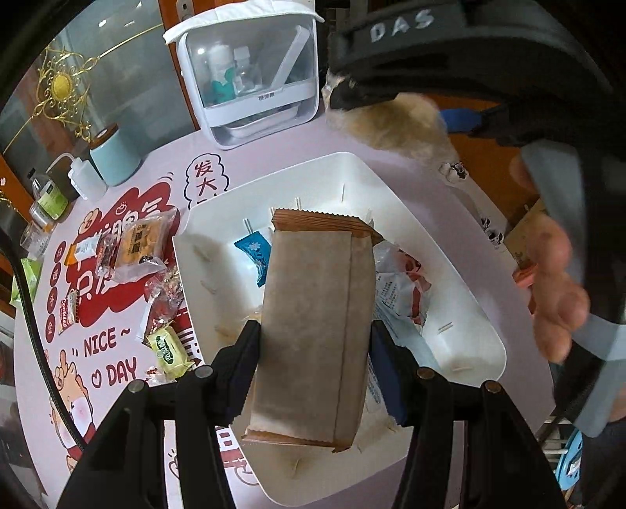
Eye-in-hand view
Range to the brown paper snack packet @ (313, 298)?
11.9 centimeters.
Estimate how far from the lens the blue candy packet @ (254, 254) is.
29.3 centimeters.
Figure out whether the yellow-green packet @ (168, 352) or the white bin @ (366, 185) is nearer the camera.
The yellow-green packet.
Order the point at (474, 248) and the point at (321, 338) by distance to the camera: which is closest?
The point at (321, 338).
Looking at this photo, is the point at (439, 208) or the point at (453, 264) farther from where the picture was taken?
The point at (439, 208).
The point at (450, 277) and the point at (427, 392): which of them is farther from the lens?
The point at (450, 277).
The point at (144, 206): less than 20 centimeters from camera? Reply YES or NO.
NO.
